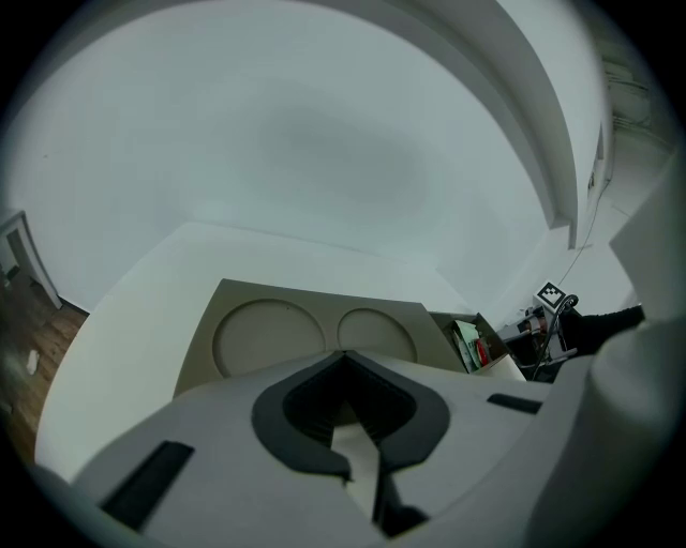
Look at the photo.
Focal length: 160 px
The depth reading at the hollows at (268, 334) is 107 millimetres.
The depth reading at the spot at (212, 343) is 85 millimetres.
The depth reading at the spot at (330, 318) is 141 millimetres.
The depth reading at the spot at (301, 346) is 114 millimetres.
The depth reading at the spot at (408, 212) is 420 millimetres.
